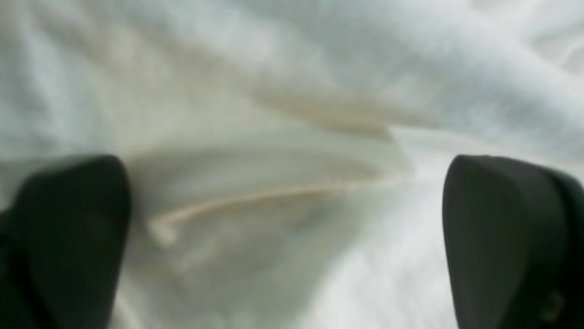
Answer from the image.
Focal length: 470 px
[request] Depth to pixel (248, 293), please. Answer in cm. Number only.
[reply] 12.5
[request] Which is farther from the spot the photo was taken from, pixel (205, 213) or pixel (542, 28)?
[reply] pixel (542, 28)
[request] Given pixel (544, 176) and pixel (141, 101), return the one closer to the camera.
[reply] pixel (544, 176)
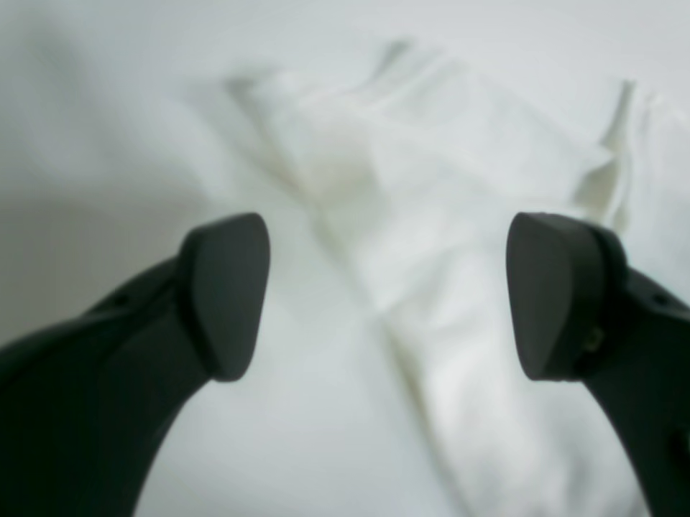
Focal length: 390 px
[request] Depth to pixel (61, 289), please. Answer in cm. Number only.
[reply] 16.8
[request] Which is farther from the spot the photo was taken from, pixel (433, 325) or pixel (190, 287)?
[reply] pixel (433, 325)
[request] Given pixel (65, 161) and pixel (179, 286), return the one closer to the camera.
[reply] pixel (179, 286)
